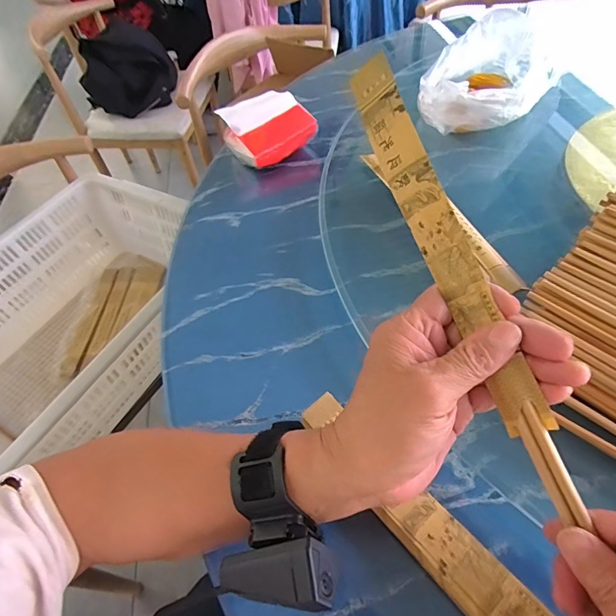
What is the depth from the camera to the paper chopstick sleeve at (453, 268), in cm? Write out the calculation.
Opposite edges: (371, 57), (547, 429)
Physical size across the line of sight ~ 25.9 cm
Apparent size = sqrt((547 - 371)**2 + (429 - 57)**2) = 412 px
Focal length ~ 410 px
Distance from the camera = focal length * physical size / apparent size = 410 * 25.9 / 412 = 25.8 cm
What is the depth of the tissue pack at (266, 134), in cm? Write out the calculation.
Opposite edges: (226, 144), (311, 114)
Physical size across the line of sight ~ 13.1 cm
Apparent size = sqrt((311 - 226)**2 + (144 - 114)**2) = 90 px
Distance from the camera = focal length * physical size / apparent size = 410 * 13.1 / 90 = 59.7 cm
